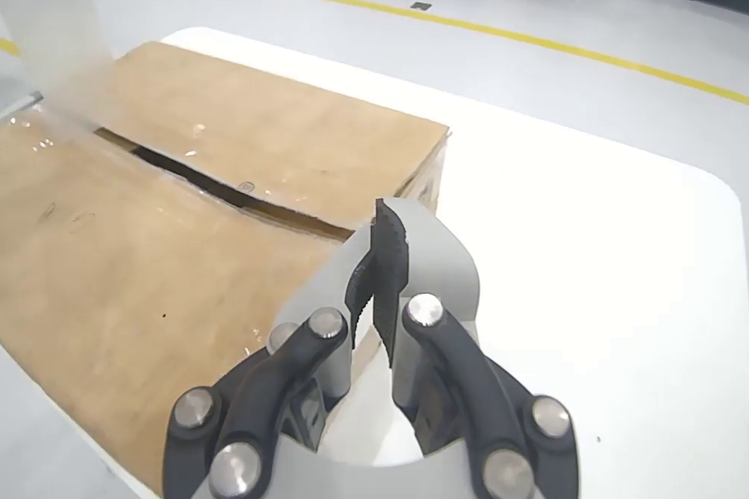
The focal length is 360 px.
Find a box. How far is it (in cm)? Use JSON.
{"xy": [125, 286], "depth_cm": 17.0}
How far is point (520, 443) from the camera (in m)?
0.061
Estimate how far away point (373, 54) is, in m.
1.869
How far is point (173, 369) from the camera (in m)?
0.147
